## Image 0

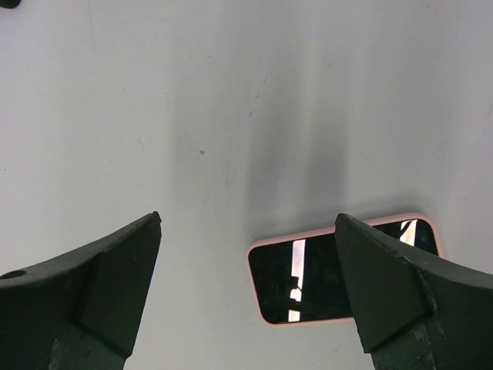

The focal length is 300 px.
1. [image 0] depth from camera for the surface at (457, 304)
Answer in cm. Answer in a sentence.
The surface at (457, 304) lies at roughly 6.1 centimetres from the camera.
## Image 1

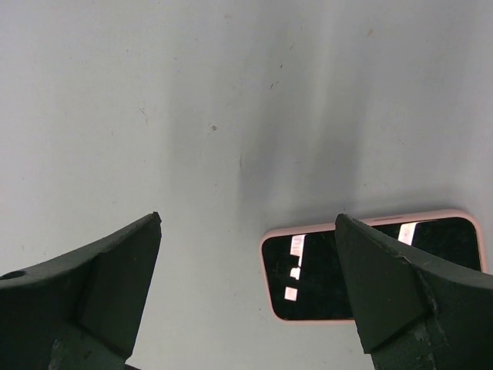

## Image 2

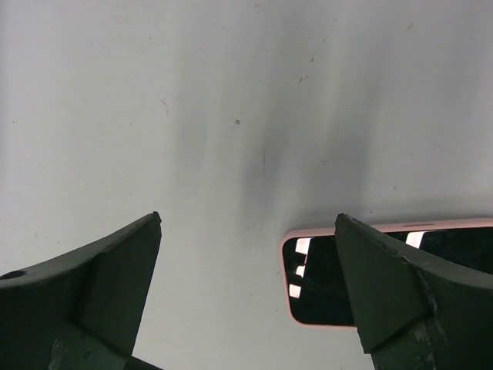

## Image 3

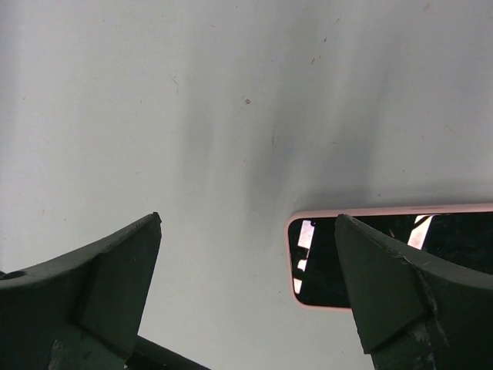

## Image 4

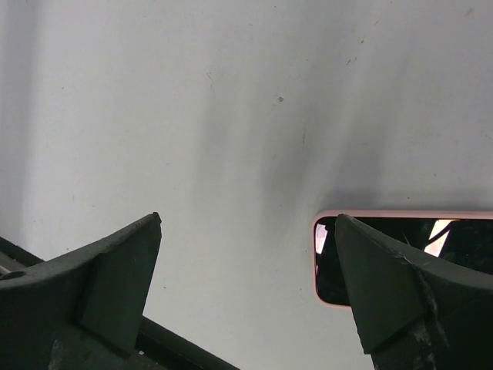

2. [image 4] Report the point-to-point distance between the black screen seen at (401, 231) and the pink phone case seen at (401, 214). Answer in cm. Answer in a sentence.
Measured point to point, the black screen seen at (401, 231) and the pink phone case seen at (401, 214) are 1.2 centimetres apart.
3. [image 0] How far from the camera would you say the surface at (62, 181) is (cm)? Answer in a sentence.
The distance between the lens and the surface at (62, 181) is 33.3 centimetres.
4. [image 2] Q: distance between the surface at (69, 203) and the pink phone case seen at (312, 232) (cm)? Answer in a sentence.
The 3D distance between the surface at (69, 203) and the pink phone case seen at (312, 232) comes to 25.1 centimetres.
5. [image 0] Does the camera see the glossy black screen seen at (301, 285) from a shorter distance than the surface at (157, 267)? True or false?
true
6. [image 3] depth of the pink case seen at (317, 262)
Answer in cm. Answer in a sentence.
Measured from the camera, the pink case seen at (317, 262) is 23.0 centimetres away.
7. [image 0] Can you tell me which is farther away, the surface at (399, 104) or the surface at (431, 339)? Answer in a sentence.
Seen from the camera, of the surface at (399, 104) and the surface at (431, 339) the further one is the surface at (399, 104).
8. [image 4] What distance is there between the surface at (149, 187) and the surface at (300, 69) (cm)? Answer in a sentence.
Measured in 3D, the distance from the surface at (149, 187) to the surface at (300, 69) is 18.3 centimetres.
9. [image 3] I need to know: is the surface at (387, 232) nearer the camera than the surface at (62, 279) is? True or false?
false
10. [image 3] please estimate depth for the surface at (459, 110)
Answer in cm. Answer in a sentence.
The surface at (459, 110) appears at a camera distance of 19.5 centimetres.
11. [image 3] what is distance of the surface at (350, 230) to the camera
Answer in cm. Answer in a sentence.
The z-distance from the camera to the surface at (350, 230) is 12.6 centimetres.
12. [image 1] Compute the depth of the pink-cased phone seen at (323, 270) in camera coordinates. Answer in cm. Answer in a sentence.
The distance between the lens and the pink-cased phone seen at (323, 270) is 23.1 centimetres.
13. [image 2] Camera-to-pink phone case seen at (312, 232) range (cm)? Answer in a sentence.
From the lens, the pink phone case seen at (312, 232) is about 22.7 centimetres away.
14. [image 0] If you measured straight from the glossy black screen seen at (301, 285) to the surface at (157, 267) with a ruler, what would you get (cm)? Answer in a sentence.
The segment joining the glossy black screen seen at (301, 285) and the surface at (157, 267) has a length of 14.6 centimetres.
